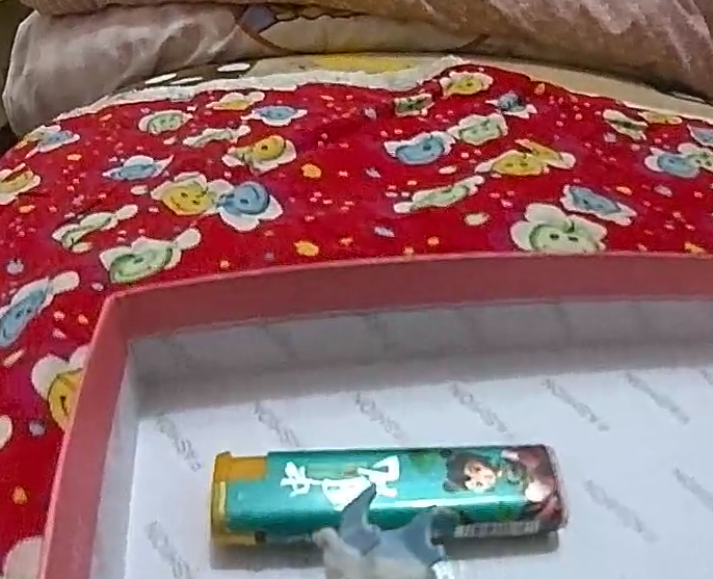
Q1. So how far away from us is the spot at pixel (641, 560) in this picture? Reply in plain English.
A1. It's 12.7 centimeters away.

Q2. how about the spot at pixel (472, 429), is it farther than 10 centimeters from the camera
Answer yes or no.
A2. yes

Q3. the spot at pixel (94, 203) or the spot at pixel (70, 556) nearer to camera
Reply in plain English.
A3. It's the spot at pixel (70, 556).

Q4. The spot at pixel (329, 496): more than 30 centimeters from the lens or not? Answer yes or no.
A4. no

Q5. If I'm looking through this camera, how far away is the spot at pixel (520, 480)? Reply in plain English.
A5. Maybe 13.3 centimeters.

